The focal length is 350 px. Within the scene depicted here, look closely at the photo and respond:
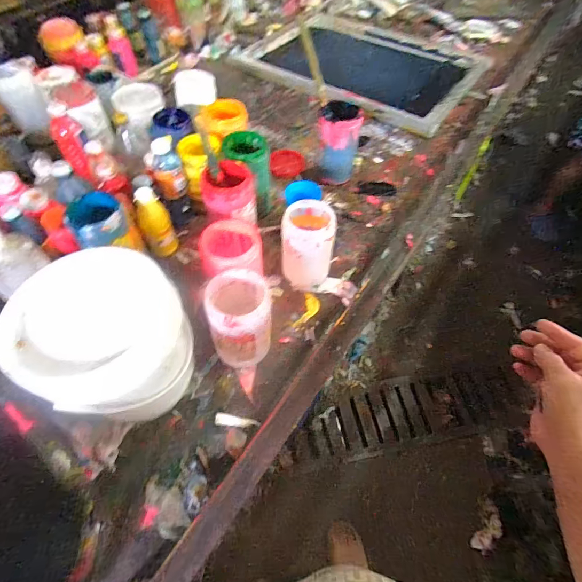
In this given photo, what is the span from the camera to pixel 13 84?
0.90 m

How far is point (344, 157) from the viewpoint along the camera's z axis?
83.2cm

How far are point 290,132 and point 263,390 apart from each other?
0.75 metres

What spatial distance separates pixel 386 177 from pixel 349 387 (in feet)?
3.16

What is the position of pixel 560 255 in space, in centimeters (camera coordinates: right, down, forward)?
(156.5, -20.6, 204.7)

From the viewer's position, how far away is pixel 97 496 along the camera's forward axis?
0.49 m

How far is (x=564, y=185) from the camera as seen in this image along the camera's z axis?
1904 mm

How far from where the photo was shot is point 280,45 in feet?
4.40

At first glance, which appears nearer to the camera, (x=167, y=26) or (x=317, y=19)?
(x=167, y=26)

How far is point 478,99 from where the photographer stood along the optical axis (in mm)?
1109

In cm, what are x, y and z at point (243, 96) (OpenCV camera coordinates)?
(-15.2, -61.9, 112.5)

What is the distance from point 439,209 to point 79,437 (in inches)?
84.68

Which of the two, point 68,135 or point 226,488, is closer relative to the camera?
point 226,488

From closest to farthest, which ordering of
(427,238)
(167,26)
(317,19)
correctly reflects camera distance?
1. (167,26)
2. (317,19)
3. (427,238)

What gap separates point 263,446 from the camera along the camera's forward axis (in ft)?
1.81

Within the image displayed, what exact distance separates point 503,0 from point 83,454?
7.354 feet

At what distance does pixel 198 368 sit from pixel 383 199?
1.931 feet

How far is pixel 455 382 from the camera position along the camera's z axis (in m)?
1.59

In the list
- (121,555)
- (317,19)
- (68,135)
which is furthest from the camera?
(317,19)

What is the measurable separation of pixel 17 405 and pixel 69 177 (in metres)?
0.44

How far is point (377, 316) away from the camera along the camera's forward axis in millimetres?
1720

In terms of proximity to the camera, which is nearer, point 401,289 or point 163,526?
point 163,526

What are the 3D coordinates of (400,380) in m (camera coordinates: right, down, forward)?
(0.512, 0.420, 1.648)
